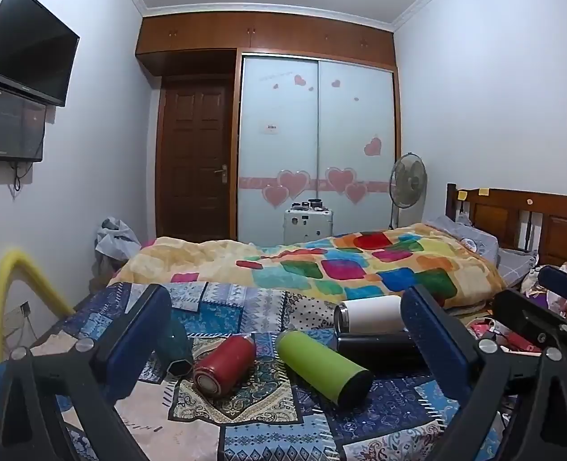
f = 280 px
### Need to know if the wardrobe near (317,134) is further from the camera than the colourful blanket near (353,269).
Yes.

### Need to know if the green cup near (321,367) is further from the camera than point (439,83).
No.

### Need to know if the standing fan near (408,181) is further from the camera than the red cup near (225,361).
Yes.

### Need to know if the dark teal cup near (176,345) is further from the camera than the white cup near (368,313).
No.

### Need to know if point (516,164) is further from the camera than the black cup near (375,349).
Yes.

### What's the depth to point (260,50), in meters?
2.05

